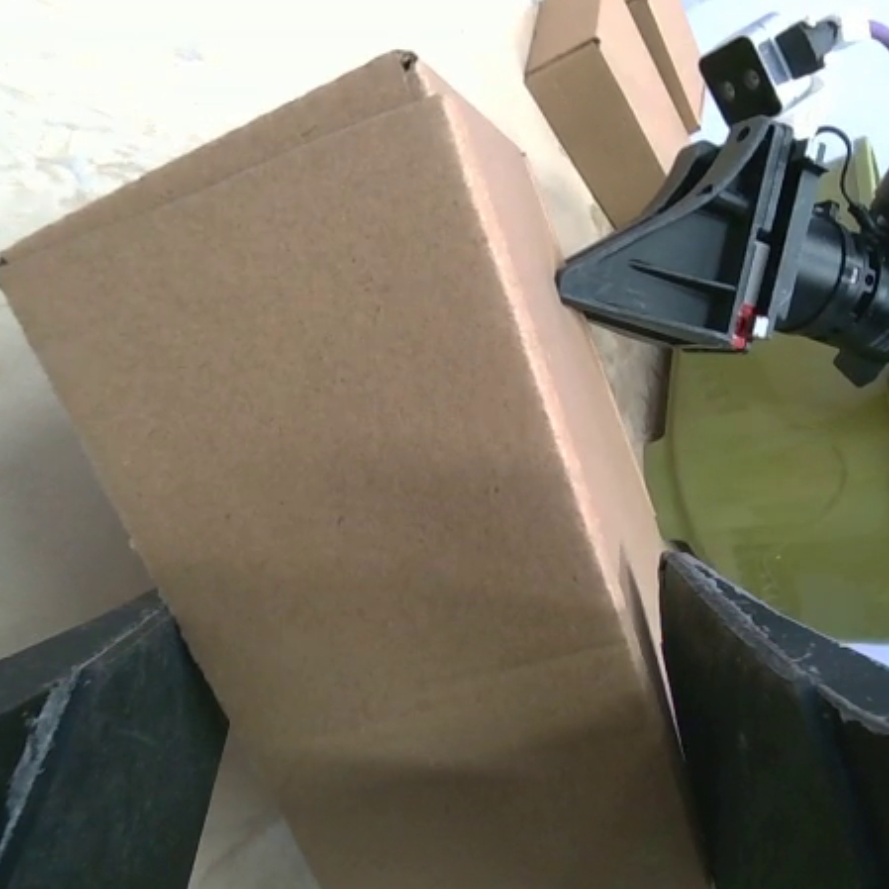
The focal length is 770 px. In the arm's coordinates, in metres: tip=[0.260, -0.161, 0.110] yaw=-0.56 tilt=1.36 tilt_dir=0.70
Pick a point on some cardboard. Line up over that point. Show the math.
Cardboard: pixel (594, 82)
Spot straight below the gripper: (135, 611)
Offset right in the image ≈ 0.221 m
Offset up in the image ≈ 0.344 m
Image right, in the arm's axes = (cos(yaw), sin(yaw)) = (cos(-0.56), sin(-0.56)) = (0.847, -0.531)
Image up, in the arm's axes = (-sin(yaw), cos(yaw)) = (0.531, 0.847)
Move = offset right · image right + offset up · image up = 0.221 · (0.847, -0.531) + 0.344 · (0.531, 0.847) = (0.370, 0.174) m
Goal = tip + move = (0.260, -0.161) + (0.370, 0.174) = (0.630, 0.013) m
Length of the move = √(0.370² + 0.174²) = 0.409 m
Lined up before the move (within 0.02 m)? 0.409 ≥ 0.02, so no
